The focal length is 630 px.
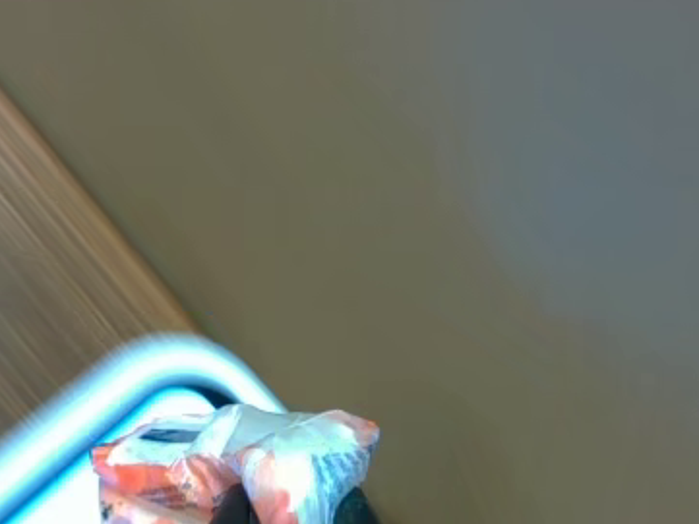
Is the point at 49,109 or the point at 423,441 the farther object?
the point at 49,109

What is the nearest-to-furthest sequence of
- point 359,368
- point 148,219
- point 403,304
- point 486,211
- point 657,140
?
point 657,140, point 486,211, point 403,304, point 359,368, point 148,219

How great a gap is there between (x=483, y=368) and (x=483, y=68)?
0.308 feet

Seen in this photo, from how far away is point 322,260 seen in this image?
0.726 feet

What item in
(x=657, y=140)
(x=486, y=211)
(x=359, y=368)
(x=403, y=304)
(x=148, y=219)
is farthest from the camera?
(x=148, y=219)

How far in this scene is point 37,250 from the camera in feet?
0.769

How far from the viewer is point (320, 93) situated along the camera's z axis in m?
0.194

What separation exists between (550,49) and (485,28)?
1.7 cm

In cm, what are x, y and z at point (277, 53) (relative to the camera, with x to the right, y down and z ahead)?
(-2.3, -6.4, 19.5)

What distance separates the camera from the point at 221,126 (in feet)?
0.715

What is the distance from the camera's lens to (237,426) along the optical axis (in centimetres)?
9.9

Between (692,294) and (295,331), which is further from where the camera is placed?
(295,331)

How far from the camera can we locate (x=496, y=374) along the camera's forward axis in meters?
0.206

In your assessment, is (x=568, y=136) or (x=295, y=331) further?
(x=295, y=331)

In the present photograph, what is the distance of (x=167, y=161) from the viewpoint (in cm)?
23.8

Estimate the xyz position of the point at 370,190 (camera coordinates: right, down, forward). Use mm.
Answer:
(6, -22, 200)

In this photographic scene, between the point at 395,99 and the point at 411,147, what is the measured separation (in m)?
0.015

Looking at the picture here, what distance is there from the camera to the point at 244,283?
24.5 cm

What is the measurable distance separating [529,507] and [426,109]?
5.60 inches

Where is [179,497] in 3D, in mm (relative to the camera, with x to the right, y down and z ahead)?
(-26, 36, 94)

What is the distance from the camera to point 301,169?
20.9 cm

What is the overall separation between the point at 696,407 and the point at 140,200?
0.682 ft

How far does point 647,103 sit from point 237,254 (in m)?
0.146
